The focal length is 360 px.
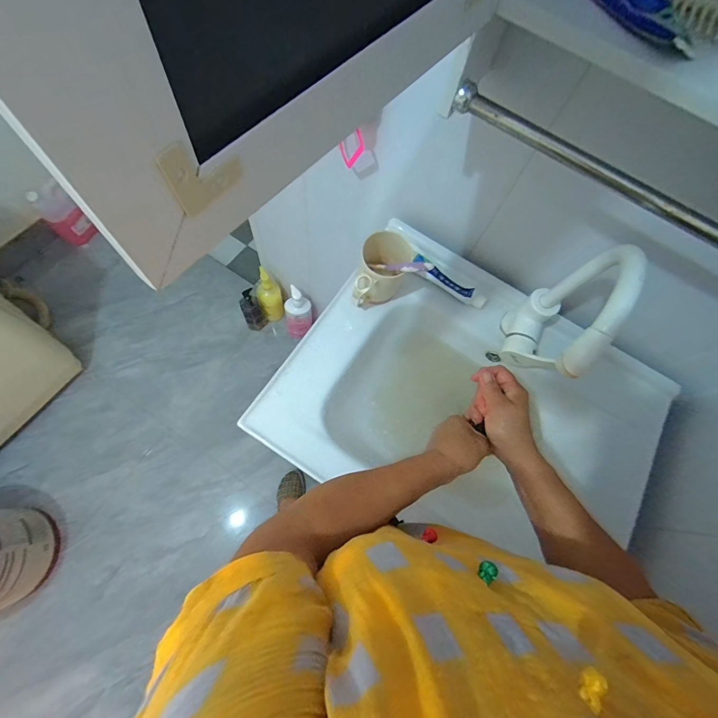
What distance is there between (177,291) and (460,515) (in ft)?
4.42

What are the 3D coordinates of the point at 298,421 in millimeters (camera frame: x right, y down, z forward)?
(-96, 98, 565)

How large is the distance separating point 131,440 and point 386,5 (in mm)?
1370

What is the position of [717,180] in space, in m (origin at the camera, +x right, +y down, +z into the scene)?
(0.339, -0.169, 0.341)

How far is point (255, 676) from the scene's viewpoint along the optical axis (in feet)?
0.52

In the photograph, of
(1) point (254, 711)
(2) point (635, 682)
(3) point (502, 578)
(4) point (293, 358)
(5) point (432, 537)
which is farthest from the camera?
(4) point (293, 358)

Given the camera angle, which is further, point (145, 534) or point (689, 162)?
point (145, 534)

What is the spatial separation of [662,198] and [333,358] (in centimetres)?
45.8

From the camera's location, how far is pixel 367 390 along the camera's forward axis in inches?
25.45

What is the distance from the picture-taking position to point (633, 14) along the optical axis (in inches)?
11.90

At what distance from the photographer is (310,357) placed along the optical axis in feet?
1.97

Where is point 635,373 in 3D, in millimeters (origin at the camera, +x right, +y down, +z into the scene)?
(490, 26, 638)

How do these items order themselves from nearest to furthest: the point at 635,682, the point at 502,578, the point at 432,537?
the point at 635,682, the point at 502,578, the point at 432,537

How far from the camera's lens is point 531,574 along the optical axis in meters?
0.28

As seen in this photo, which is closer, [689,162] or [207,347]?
[689,162]

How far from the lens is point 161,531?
1.14m

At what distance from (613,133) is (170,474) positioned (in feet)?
4.48

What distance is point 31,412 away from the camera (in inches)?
44.59

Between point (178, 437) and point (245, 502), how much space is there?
0.33 metres

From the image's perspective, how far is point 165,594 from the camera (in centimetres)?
108.7

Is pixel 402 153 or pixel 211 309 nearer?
pixel 402 153

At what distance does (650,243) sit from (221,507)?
1.27 meters

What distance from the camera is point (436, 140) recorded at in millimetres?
562
